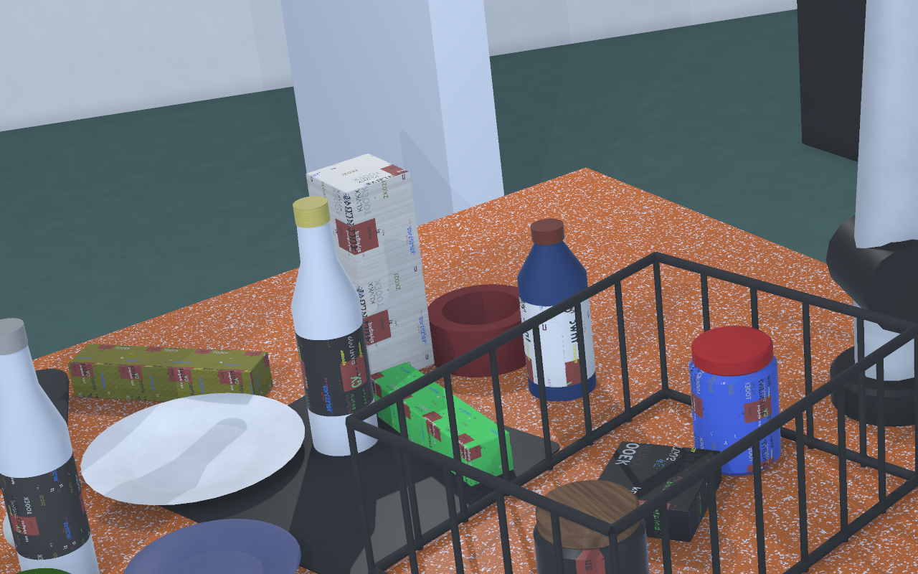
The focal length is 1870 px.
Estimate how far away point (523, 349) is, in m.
1.78
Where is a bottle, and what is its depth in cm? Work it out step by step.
Position in the image: (329, 334)
Opposite edges: (309, 197), (347, 455)
Size in pixels = sqrt((347 - 309)^2 + (455 - 197)^2) = 261 px
True size: about 23.7 cm
Distance = focal length * true size / size in pixels = 1870 * 23.7 / 261 = 169.8 cm
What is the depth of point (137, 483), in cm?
164.3
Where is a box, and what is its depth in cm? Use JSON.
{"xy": [379, 255], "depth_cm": 173.3}
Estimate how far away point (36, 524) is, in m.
1.47
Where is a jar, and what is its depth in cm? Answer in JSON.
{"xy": [734, 393], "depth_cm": 151.7}
